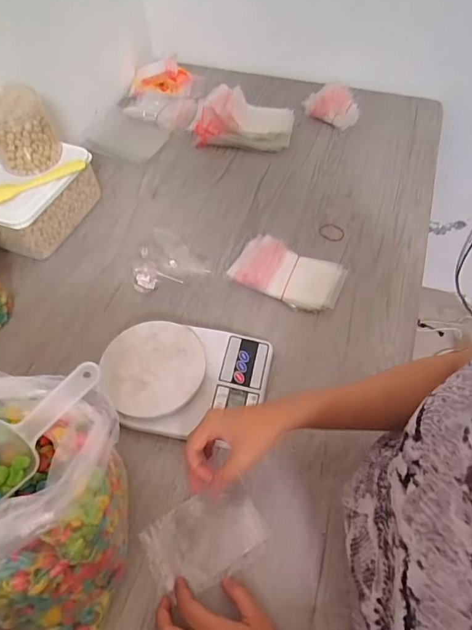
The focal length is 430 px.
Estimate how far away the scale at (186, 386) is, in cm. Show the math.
Edge pixels: (99, 366), (270, 366)
Real span ≈ 22.3 cm
Span in the image = 270 - 99 = 171 px
Distance from the camera = focal length * real span / span in the image = 430 * 22.3 / 171 = 56.1 cm
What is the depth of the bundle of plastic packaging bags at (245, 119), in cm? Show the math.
Edge pixels: (195, 113), (294, 122)
Real span ≈ 20.1 cm
Span in the image = sqrt((294 - 195)^2 + (122 - 113)^2) = 99 px
Distance from the camera = focal length * real span / span in the image = 430 * 20.1 / 99 = 87.3 cm
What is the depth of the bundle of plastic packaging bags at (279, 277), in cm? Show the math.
Edge pixels: (239, 254), (338, 295)
Real span ≈ 17.0 cm
Span in the image = sqrt((338 - 239)^2 + (295 - 254)^2) = 107 px
Distance from the camera = focal length * real span / span in the image = 430 * 17.0 / 107 = 68.3 cm
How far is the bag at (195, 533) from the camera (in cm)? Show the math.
Edge pixels: (151, 572), (255, 506)
Real span ≈ 13.6 cm
Span in the image = sqrt((255 - 151)^2 + (572 - 506)^2) = 123 px
Distance from the camera = focal length * real span / span in the image = 430 * 13.6 / 123 = 47.5 cm
